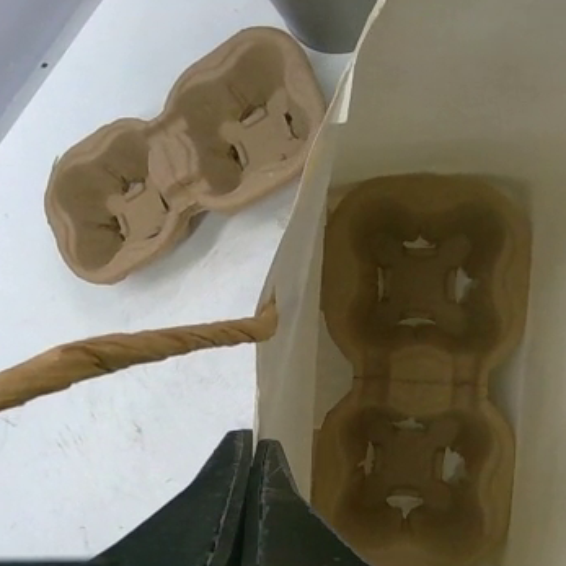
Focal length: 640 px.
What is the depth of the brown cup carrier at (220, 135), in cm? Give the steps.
Actual size ≈ 21.1 cm
Opposite edges: (59, 247), (312, 73)
Apparent size = √((312 - 59)² + (247 - 73)²) = 307 px
Distance from the camera = focal length · actual size / apparent size = 640 · 21.1 / 307 = 44.0 cm
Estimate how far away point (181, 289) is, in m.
0.482
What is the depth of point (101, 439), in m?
0.508
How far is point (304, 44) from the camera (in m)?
0.446
